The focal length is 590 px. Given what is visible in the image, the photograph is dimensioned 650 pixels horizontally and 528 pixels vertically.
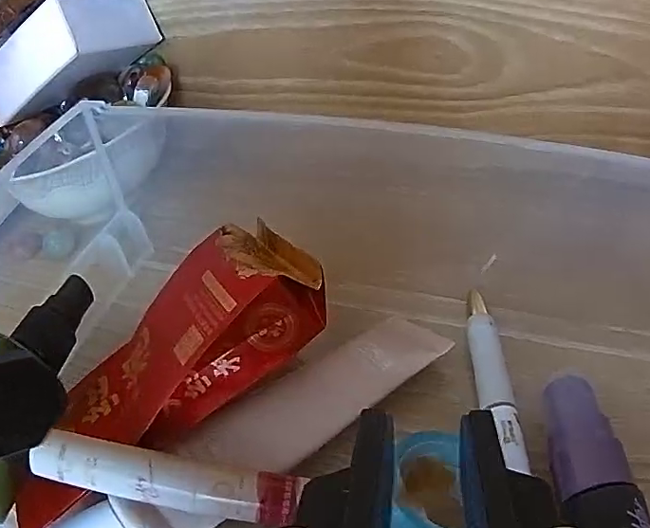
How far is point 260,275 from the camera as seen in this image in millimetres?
173

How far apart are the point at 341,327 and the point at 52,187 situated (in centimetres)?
13.6

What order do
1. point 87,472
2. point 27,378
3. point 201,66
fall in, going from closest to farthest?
point 27,378
point 87,472
point 201,66

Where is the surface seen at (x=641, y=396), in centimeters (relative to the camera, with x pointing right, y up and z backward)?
(10.9, -4.6, -17.8)

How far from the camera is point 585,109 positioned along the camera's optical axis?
252mm

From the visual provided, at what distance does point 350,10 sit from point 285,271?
153mm

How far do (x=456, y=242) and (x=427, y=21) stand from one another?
4.54 inches

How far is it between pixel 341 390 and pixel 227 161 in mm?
96

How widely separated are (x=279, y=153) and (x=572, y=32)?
142 millimetres

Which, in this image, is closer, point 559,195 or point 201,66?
point 559,195

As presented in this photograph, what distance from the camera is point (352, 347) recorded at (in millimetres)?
198

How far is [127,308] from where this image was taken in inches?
9.84

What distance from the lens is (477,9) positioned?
0.790 ft

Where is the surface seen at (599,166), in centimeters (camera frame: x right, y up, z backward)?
(8.3, 3.1, -16.3)

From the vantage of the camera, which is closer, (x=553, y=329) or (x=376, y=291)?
(x=553, y=329)

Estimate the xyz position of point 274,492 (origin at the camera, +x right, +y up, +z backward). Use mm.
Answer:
(-15, -63, -153)

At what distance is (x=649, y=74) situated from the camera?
0.23m

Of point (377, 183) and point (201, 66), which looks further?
point (201, 66)

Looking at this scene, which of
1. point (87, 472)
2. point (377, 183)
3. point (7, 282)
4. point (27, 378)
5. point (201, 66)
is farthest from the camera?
point (201, 66)

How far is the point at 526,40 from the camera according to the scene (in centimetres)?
24.2

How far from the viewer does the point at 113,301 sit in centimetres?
25.5

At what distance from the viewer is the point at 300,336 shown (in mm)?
179

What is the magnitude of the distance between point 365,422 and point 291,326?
0.227ft
